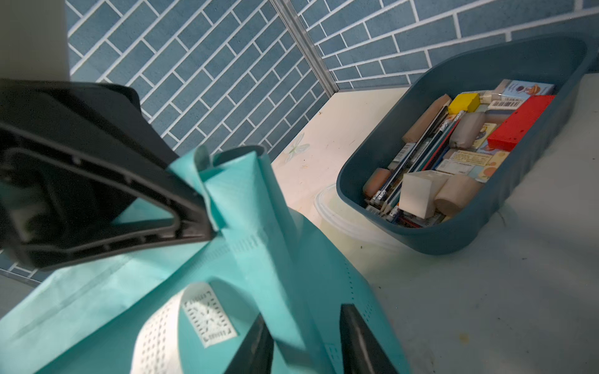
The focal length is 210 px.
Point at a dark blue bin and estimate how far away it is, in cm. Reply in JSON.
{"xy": [552, 59], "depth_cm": 22.6}
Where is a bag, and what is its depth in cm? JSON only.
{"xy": [80, 333], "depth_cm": 10.1}
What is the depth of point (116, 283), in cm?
10.1
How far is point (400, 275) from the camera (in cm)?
23.1
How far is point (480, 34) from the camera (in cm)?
31.1
